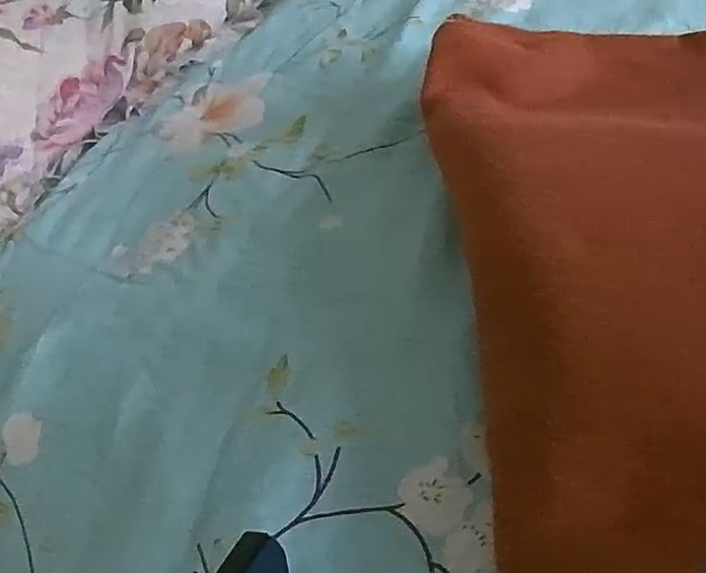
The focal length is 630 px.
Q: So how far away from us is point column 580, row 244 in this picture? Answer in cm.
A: The camera is 19.2 cm from point column 580, row 244.
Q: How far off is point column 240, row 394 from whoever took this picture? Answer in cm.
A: Estimated at 24.2 cm.
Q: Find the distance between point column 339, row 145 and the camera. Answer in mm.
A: That's 362 mm.
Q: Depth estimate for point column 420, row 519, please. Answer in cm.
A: I'd say 18.2 cm.
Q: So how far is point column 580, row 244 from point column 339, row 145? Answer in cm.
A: 20.1 cm or so.
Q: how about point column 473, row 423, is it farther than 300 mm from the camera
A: no
